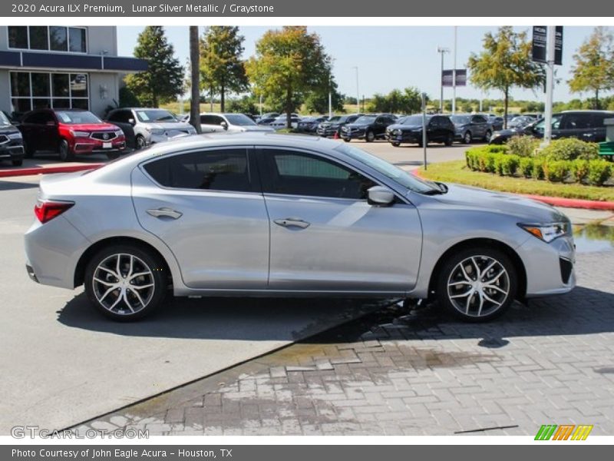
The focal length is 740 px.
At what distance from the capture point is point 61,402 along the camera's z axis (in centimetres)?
478

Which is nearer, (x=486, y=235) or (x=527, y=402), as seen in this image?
(x=527, y=402)

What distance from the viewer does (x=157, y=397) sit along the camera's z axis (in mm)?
4895

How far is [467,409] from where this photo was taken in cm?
467

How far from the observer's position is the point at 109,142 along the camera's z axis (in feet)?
75.8

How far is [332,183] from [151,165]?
5.24 feet

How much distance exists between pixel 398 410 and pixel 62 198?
3.49 metres

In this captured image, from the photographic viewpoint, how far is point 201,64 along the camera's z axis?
53438 mm

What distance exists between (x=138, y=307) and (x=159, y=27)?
176 ft

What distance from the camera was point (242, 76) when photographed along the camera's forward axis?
176 feet

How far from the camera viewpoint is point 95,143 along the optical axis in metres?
23.0

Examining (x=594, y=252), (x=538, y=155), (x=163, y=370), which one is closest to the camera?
(x=163, y=370)

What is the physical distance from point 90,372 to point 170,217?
152 centimetres

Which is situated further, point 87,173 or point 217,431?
point 87,173

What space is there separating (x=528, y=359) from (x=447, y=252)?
119 centimetres

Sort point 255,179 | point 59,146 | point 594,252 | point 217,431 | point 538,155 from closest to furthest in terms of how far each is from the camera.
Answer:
point 217,431, point 255,179, point 594,252, point 538,155, point 59,146

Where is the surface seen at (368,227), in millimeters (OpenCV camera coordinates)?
(515, -29, 6230)

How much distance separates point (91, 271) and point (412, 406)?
10.1ft

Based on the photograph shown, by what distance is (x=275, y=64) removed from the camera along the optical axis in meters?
43.4

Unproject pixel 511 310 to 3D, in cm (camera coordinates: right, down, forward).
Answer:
(192, 75, 694)

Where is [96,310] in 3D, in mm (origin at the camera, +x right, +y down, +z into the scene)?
(-1868, 704, 6539)

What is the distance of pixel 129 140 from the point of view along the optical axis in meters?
26.4

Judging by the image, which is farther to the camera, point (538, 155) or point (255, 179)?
point (538, 155)
